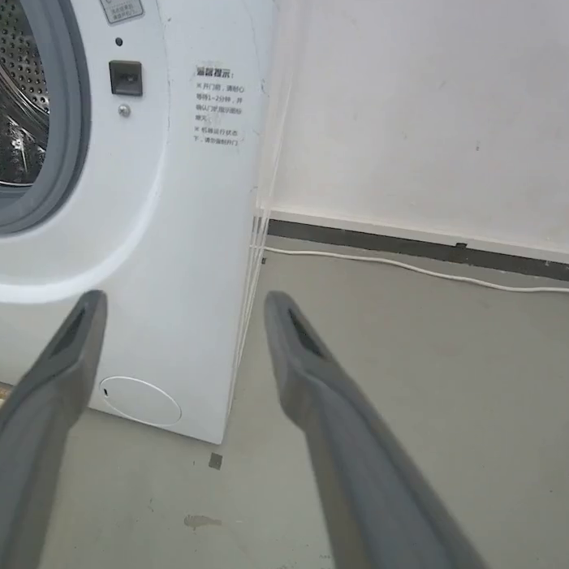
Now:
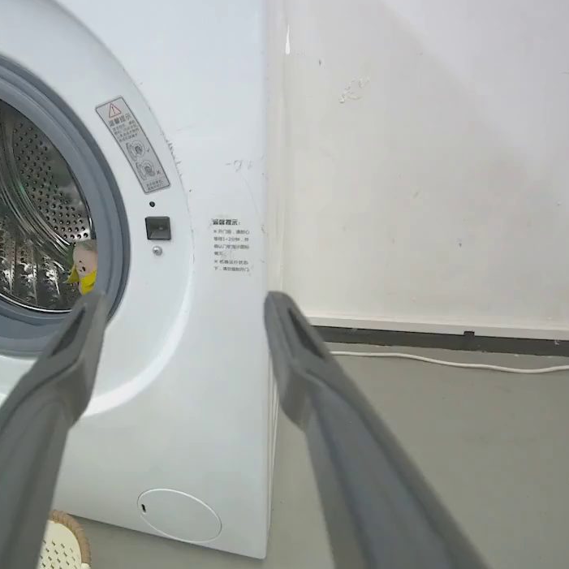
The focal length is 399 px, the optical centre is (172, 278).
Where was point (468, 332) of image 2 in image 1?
[460, 244]
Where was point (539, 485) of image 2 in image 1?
[496, 399]
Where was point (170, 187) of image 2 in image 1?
[143, 17]
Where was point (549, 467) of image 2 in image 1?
[509, 383]
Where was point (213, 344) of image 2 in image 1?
[186, 235]
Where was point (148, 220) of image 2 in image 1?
[114, 65]
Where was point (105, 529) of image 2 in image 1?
hidden
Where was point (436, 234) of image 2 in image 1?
[454, 132]
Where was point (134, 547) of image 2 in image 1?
[97, 426]
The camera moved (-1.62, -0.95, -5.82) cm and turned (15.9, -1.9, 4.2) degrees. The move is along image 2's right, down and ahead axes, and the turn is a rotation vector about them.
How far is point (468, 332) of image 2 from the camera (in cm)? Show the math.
Match in image 1: (460, 244)
Lens distortion: too large to triangulate
Depth by eye ≈ 80.9 cm
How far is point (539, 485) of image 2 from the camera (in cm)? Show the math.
Match in image 1: (496, 399)
Lens distortion: too large to triangulate
Depth by eye ≈ 57.2 cm
